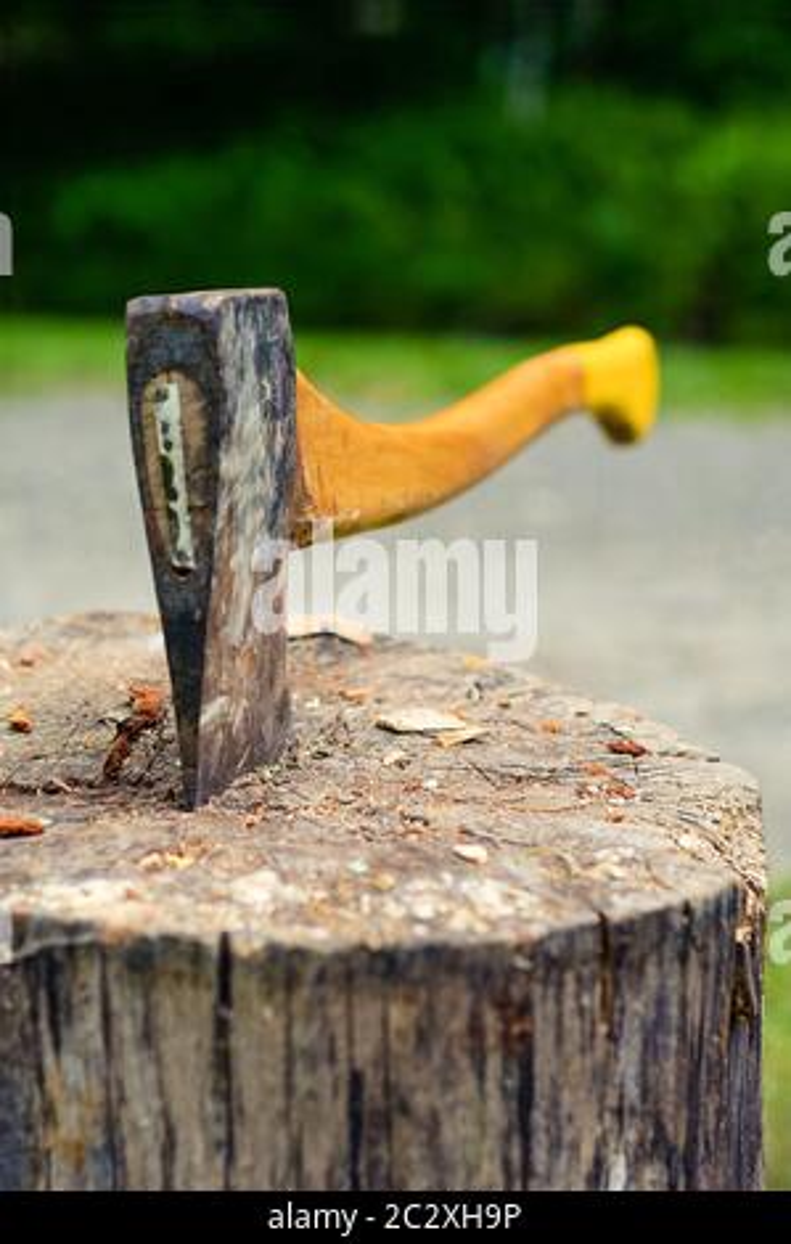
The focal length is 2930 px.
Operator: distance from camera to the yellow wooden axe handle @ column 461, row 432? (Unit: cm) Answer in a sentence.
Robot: The range from the camera to the yellow wooden axe handle @ column 461, row 432 is 132 cm.
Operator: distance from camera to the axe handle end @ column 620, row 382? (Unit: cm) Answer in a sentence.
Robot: The range from the camera to the axe handle end @ column 620, row 382 is 149 cm.
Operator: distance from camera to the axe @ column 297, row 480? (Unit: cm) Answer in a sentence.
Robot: The range from the camera to the axe @ column 297, row 480 is 116 cm.
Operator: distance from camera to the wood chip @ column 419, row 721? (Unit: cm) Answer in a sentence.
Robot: The range from the camera to the wood chip @ column 419, row 721 is 123 cm.
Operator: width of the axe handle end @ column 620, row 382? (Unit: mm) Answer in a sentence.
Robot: A grasp on the axe handle end @ column 620, row 382 requires a jaw opening of about 38 mm.
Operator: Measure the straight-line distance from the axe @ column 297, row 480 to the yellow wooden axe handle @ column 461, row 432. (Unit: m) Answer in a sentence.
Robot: Taking depth into account, the axe @ column 297, row 480 and the yellow wooden axe handle @ column 461, row 432 are 0.18 m apart.
